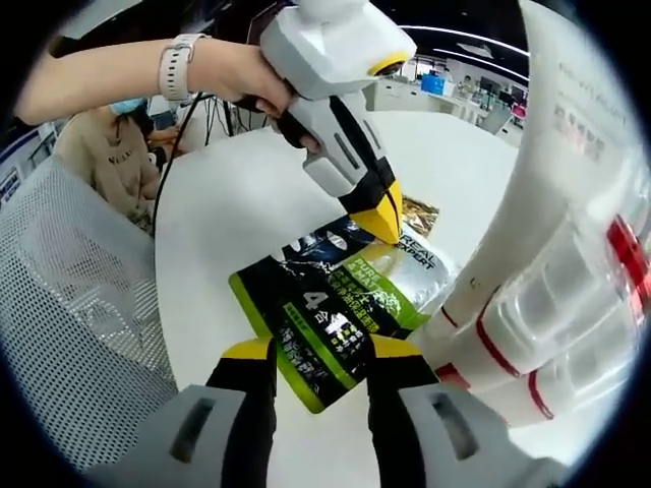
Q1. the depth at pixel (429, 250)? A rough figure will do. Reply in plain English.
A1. The depth of pixel (429, 250) is 0.17 m.

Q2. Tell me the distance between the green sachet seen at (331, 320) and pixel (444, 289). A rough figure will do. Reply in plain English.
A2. From the green sachet seen at (331, 320) to pixel (444, 289) it is 0.09 m.

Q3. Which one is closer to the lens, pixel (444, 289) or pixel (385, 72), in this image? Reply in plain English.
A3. Between pixel (444, 289) and pixel (385, 72), the one closer to the camera is pixel (385, 72).

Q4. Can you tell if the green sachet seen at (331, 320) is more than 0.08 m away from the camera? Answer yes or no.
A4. Yes

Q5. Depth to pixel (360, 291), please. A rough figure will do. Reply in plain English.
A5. The scene depth at pixel (360, 291) is 0.14 m.

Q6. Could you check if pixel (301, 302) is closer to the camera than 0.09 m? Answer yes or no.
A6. No

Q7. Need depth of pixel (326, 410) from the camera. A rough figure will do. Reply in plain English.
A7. The z-distance from the camera to pixel (326, 410) is 0.09 m.

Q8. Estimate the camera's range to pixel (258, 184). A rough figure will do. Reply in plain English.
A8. From the lens, pixel (258, 184) is about 0.25 m away.

